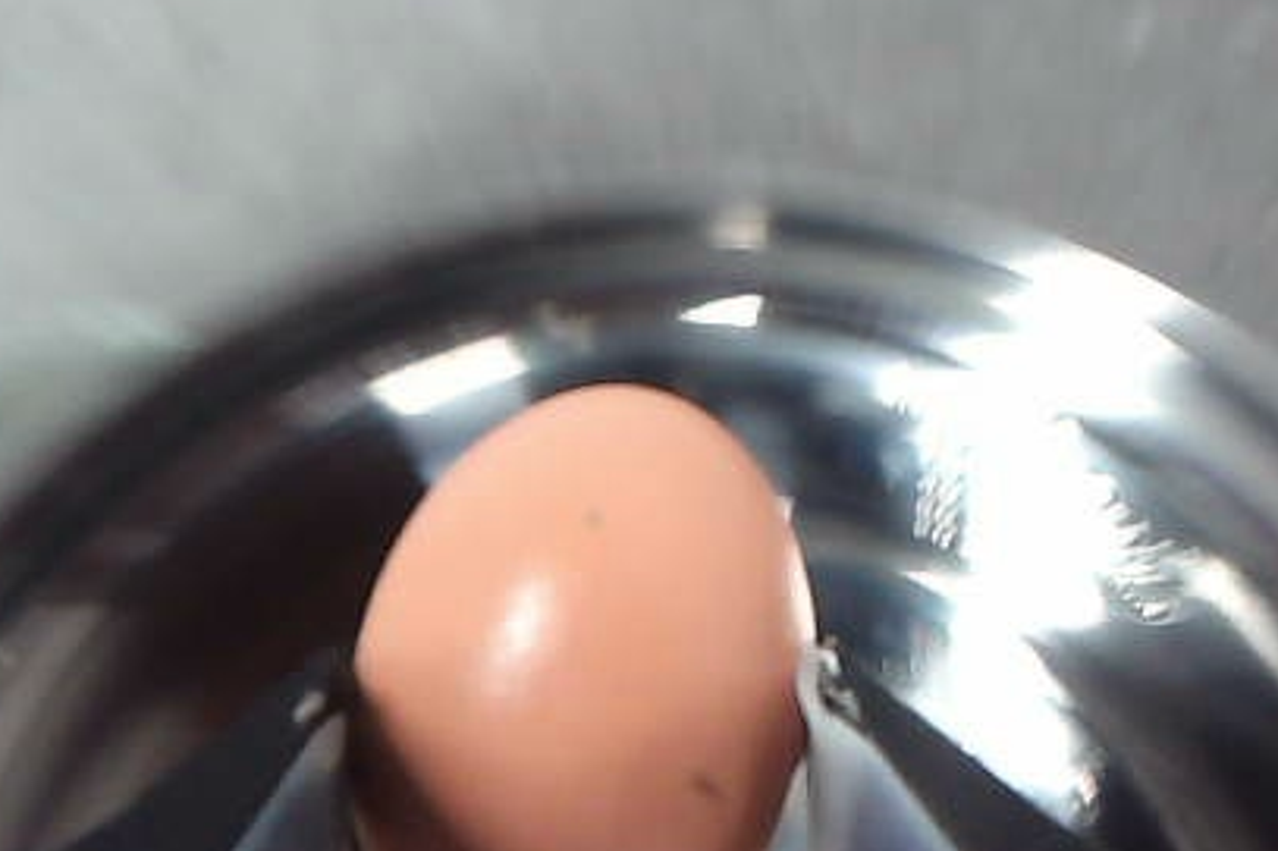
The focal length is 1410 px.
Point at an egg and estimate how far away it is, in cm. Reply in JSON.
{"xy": [585, 679], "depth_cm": 11.3}
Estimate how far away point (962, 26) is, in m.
0.431
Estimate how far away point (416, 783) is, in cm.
11.7
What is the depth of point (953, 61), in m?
0.423
